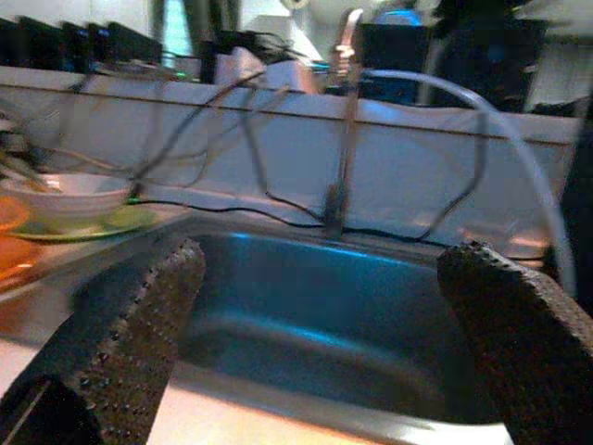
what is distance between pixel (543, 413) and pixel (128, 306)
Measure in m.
0.076
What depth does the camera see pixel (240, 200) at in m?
0.711
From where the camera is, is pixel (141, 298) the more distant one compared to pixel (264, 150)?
no
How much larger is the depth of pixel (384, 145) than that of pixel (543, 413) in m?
0.573
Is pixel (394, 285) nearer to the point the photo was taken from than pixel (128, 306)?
no
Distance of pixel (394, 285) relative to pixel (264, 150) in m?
0.324
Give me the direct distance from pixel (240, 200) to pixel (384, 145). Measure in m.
0.284
